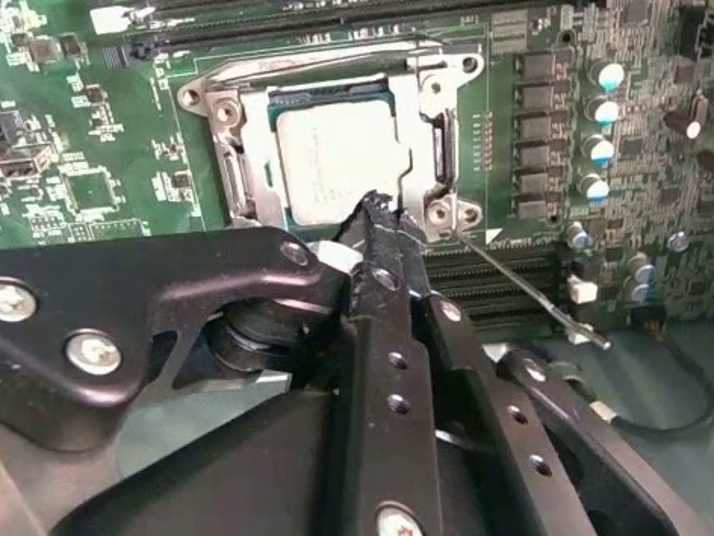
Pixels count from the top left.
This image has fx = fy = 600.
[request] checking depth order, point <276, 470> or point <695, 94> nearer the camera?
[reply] point <276, 470>
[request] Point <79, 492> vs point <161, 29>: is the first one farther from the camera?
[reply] no
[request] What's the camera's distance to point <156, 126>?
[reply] 0.207 m
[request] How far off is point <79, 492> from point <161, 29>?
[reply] 0.162 m
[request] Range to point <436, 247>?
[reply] 0.236 m
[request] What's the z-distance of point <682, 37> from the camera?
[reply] 0.197 m
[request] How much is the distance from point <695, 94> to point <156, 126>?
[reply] 0.186 m
